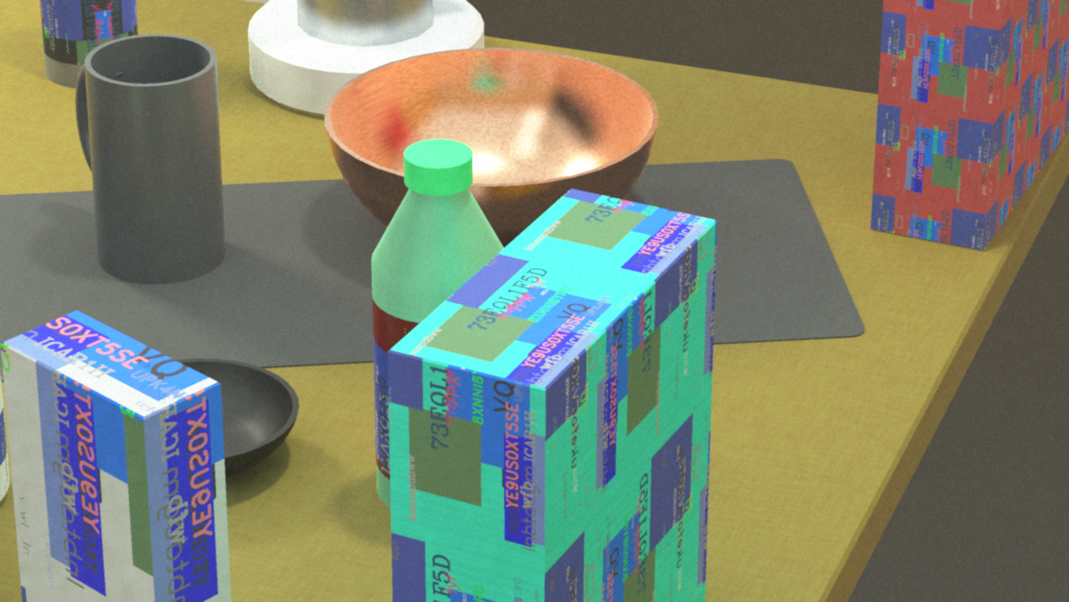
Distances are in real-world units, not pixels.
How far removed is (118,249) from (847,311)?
0.37 m

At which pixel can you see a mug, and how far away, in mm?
(153, 156), 1627 mm

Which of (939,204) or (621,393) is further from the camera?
(939,204)

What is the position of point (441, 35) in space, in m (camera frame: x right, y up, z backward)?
(-0.053, 0.153, -1.862)

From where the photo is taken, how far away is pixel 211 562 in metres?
1.23

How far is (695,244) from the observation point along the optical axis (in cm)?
128.0

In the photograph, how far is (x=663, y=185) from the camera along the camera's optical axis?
1766mm

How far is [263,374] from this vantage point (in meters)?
1.53

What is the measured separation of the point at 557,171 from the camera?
68.84 inches

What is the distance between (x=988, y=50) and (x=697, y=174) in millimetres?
201

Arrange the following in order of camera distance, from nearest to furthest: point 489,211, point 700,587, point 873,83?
point 700,587
point 489,211
point 873,83

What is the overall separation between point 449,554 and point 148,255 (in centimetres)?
47.2

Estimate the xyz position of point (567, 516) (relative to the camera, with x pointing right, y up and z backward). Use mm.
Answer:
(12, -81, -1218)

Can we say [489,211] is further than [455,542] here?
Yes

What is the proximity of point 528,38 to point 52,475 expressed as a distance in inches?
103.28

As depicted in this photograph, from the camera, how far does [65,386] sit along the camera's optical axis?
120.9cm

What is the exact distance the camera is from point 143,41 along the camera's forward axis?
1665 mm

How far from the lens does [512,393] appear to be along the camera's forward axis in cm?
118.0
